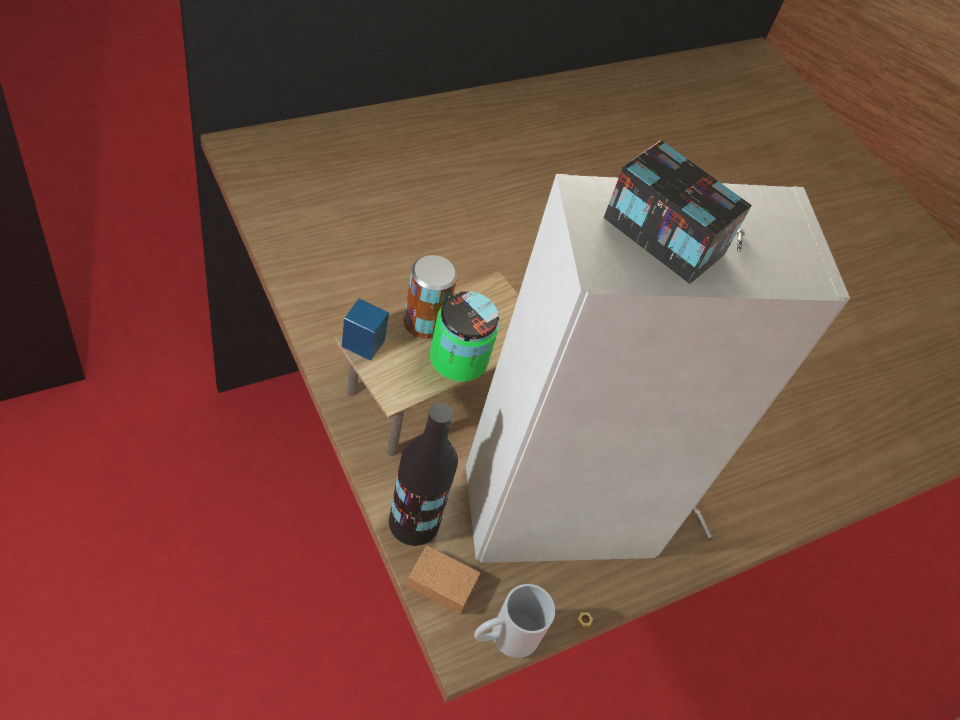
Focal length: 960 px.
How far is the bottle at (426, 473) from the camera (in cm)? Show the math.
Physical span ≈ 7.2 cm
Endpoints: (399, 467), (452, 480)
Span in pixels = √((452 - 399)² + (480 - 467)²) = 55 px
Depth = focal length · physical span / span in pixels = 960 · 7.2 / 55 = 125.7 cm
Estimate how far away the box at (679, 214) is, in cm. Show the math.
Physical span ≈ 12.8 cm
Endpoints: (621, 173), (727, 249)
Span in pixels = √((727 - 621)² + (249 - 173)²) = 130 px
Depth = focal length · physical span / span in pixels = 960 · 12.8 / 130 = 94.5 cm
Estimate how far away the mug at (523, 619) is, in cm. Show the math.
Physical span ≈ 10.2 cm
Endpoints: (498, 647), (547, 593)
Span in pixels = √((547 - 498)² + (647 - 593)²) = 73 px
Depth = focal length · physical span / span in pixels = 960 · 10.2 / 73 = 134.1 cm
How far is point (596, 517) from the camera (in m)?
1.31
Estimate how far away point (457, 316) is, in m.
1.33
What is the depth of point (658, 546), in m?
1.42
